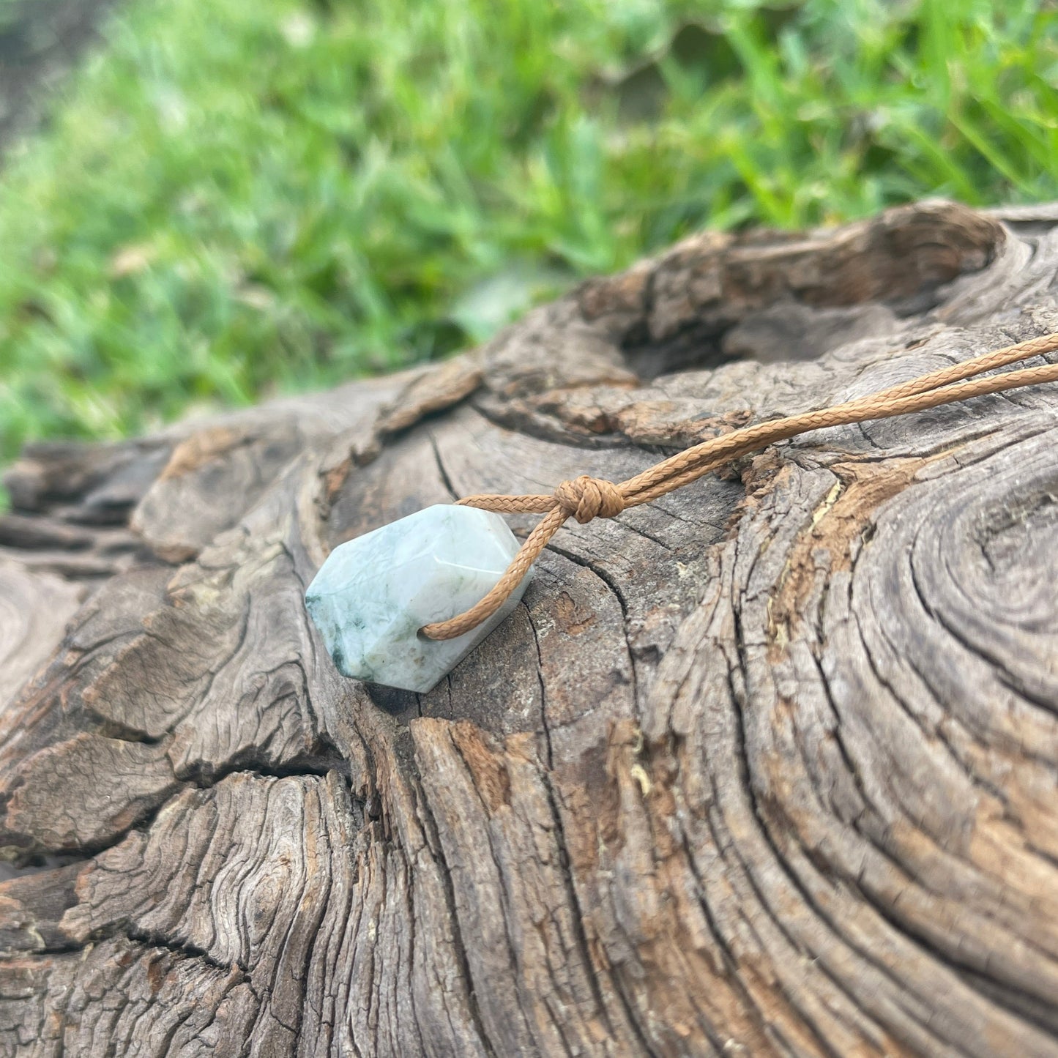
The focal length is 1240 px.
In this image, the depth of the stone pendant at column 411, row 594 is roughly 13 centimeters.
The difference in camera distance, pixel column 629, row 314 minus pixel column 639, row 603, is 5 centimeters.
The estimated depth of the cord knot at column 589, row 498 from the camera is 13 centimeters.
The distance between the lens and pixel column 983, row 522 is 11 centimeters.
